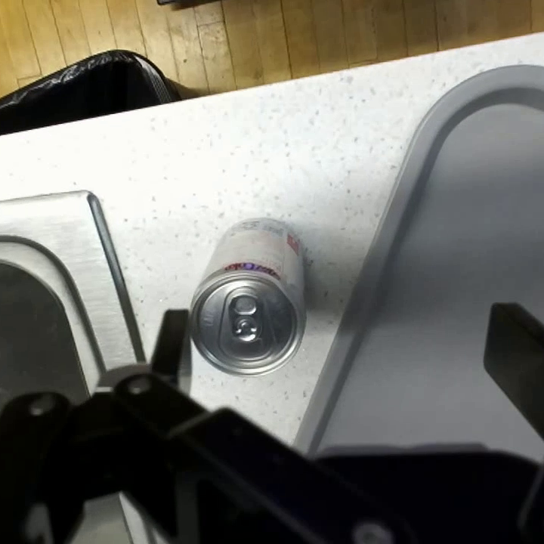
Side to side, the width of the can at (248, 297) is about 52 millimeters.
